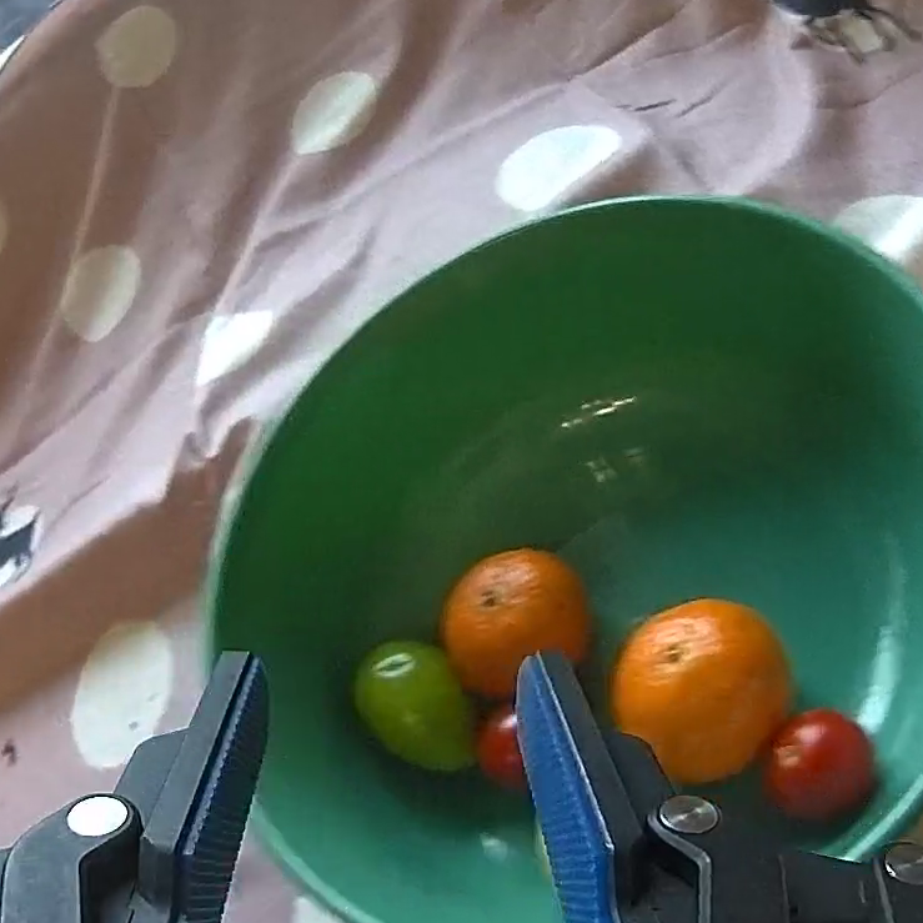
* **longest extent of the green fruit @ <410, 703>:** 44 mm
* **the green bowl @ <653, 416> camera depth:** 239 mm
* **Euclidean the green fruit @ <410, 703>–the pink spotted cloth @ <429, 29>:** 420 mm
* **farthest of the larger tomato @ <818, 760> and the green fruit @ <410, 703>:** the green fruit
